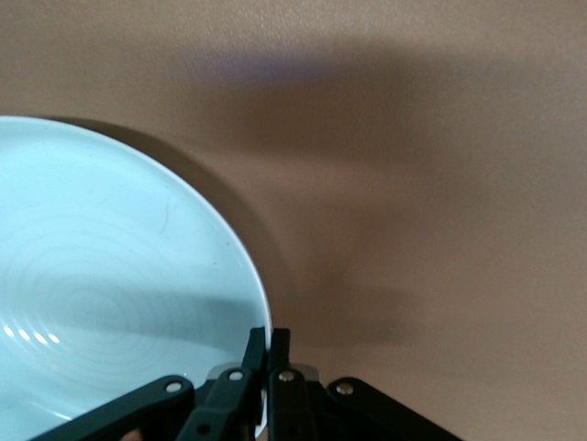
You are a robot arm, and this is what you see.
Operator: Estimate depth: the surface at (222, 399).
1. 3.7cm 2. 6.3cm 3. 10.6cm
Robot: 3. 10.6cm
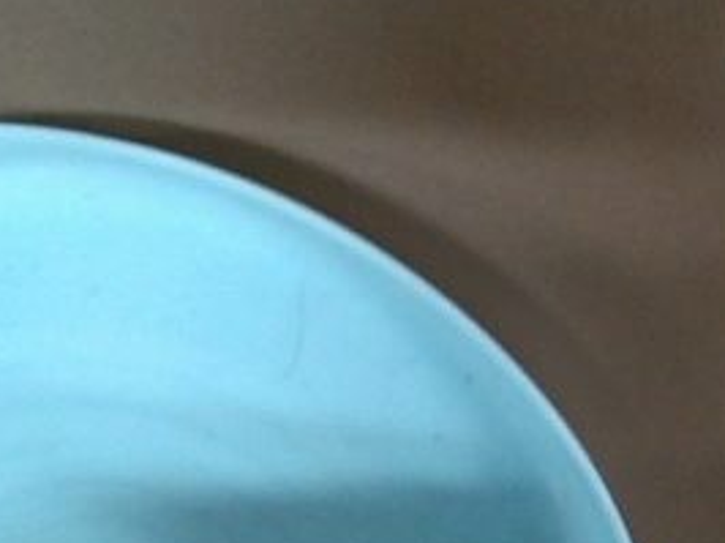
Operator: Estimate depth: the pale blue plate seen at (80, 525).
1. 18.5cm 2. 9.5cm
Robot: 1. 18.5cm
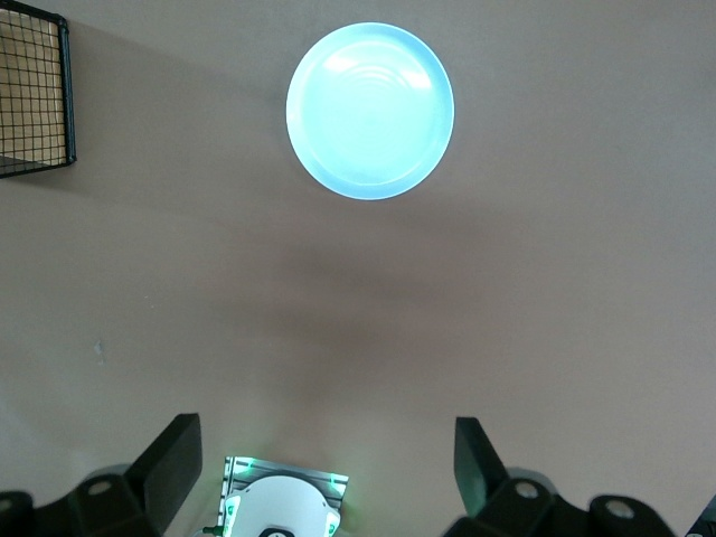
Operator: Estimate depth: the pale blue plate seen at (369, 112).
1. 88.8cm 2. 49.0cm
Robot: 2. 49.0cm
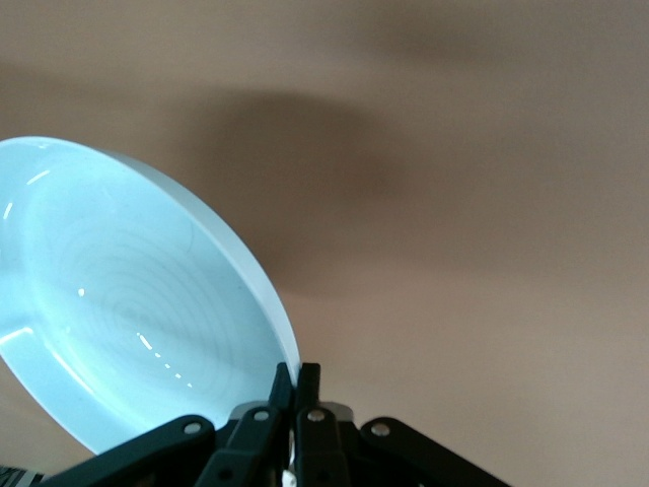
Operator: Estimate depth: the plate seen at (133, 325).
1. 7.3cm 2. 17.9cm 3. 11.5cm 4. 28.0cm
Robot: 2. 17.9cm
